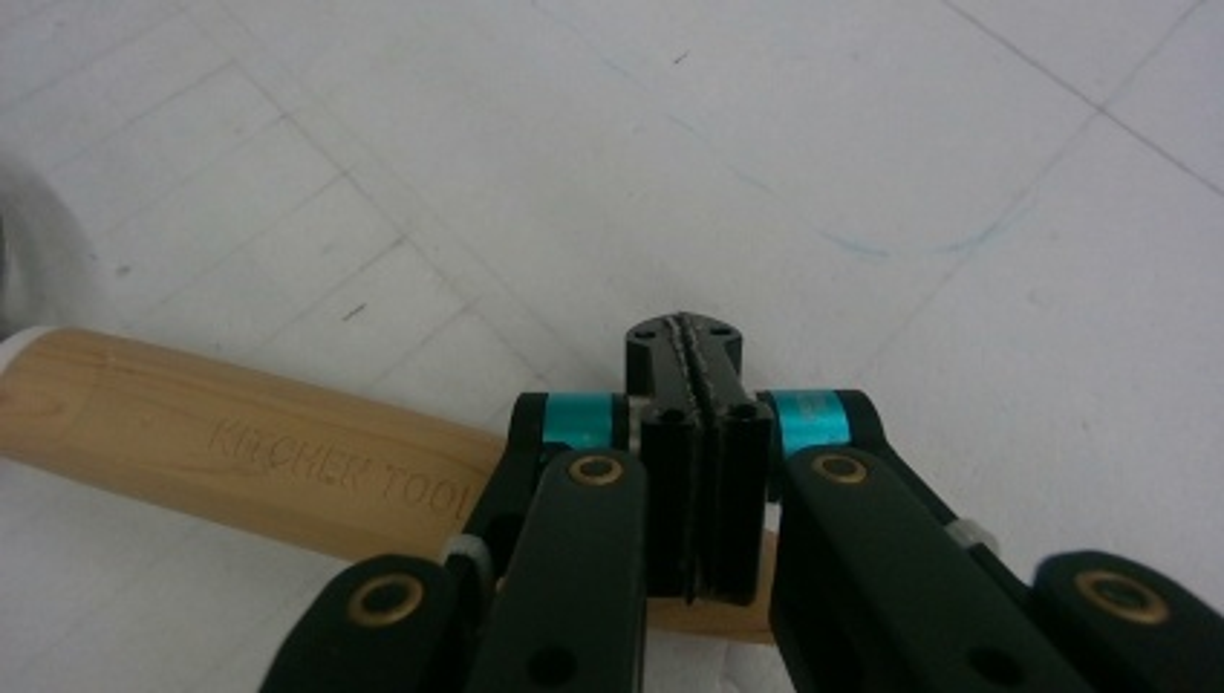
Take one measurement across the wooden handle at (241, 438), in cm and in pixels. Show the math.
True size ≈ 2.4 cm
Edges: (220, 522), (258, 373)
Size in the image = sqrt((258 - 220)^2 + (522 - 373)^2) = 154 px
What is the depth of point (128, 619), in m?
0.096
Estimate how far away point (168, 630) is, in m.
0.096
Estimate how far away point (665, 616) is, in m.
0.087
